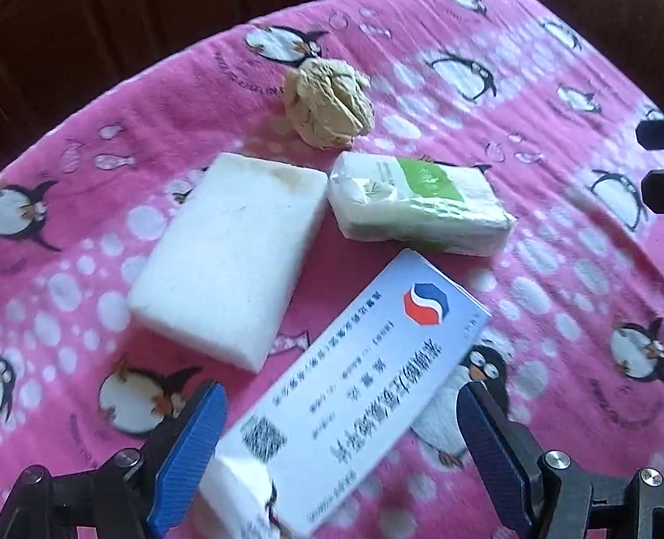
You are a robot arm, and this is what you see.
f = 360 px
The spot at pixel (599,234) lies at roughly 17.2 cm from the camera.
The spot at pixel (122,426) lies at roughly 13.1 cm from the camera.
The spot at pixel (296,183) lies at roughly 15.4 cm from the camera.
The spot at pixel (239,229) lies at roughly 14.1 cm from the camera.
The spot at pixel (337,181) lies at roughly 15.3 cm from the camera.
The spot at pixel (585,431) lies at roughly 12.1 cm from the camera.
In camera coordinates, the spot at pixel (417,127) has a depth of 21.2 cm.
